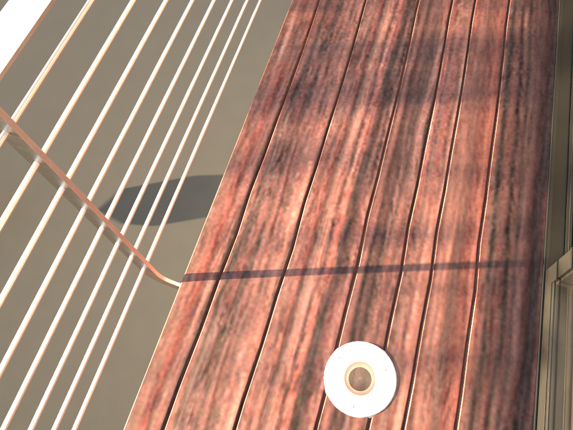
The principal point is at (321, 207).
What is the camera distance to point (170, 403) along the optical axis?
1174 millimetres

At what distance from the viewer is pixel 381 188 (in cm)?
142

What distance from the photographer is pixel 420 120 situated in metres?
1.52

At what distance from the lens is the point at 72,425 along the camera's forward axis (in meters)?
9.20

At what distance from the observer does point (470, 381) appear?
118 cm

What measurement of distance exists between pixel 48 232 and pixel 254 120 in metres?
10.9

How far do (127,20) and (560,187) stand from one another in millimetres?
13831

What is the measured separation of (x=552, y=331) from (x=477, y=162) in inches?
20.3

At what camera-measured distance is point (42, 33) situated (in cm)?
1294

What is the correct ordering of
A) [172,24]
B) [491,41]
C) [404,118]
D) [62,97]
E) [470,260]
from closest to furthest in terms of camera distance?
[470,260]
[404,118]
[491,41]
[62,97]
[172,24]

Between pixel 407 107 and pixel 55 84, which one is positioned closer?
pixel 407 107

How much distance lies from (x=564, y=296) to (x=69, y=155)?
481 inches

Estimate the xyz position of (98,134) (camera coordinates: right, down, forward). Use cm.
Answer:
(-526, -173, 1167)

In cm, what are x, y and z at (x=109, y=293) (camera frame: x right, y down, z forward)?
(-435, 177, 1016)

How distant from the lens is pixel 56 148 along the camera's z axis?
11.6 m

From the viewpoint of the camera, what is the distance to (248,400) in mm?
1171

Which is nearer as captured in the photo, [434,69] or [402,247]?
[402,247]

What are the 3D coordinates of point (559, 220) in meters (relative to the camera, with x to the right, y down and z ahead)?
(0.66, 0.04, 1.37)

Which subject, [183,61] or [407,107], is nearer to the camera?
[183,61]

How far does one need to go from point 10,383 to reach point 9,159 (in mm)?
5076

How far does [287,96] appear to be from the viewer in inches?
61.9

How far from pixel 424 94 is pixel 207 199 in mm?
9773

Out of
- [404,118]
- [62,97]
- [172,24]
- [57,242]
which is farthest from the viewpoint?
[172,24]
